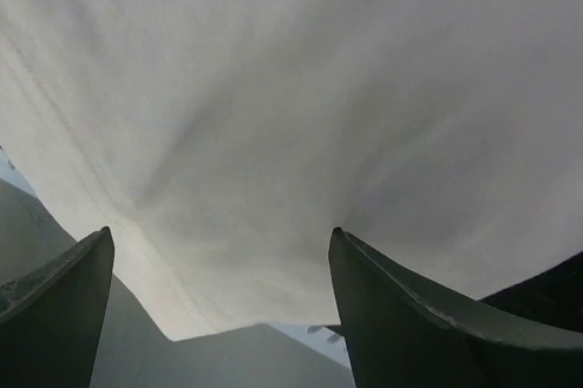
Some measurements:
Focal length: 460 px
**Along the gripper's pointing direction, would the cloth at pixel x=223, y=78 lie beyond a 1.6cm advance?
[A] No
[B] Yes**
[B] Yes

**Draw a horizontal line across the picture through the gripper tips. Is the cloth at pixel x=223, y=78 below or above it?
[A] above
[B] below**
[A] above

